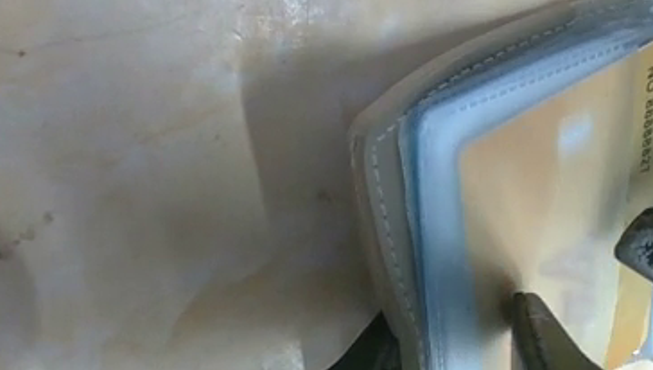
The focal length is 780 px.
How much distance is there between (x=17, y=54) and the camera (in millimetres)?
101

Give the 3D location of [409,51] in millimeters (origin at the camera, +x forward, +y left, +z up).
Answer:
(126, -14, 22)

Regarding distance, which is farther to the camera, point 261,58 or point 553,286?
point 553,286

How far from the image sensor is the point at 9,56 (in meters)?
0.101

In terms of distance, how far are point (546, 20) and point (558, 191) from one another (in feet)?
0.102

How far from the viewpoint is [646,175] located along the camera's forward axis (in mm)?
153

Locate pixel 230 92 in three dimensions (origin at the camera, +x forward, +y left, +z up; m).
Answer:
(0.116, 0.013, 0.013)

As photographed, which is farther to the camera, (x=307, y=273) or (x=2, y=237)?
(x=307, y=273)

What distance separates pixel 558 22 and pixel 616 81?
0.050 feet

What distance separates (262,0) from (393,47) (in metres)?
0.024

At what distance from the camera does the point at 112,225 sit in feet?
0.381

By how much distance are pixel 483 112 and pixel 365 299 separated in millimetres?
45

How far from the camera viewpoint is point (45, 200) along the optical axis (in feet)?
0.363

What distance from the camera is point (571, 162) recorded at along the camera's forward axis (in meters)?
0.138

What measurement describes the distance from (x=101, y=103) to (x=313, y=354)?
6.2 cm

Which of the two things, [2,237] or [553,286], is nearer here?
[2,237]

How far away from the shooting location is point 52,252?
11.4 cm

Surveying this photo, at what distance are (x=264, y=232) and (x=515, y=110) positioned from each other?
0.045m

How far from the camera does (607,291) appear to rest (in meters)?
0.162

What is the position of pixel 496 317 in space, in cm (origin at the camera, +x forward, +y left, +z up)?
(14.1, -3.2, -2.5)

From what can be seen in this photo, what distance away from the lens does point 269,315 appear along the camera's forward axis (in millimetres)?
136
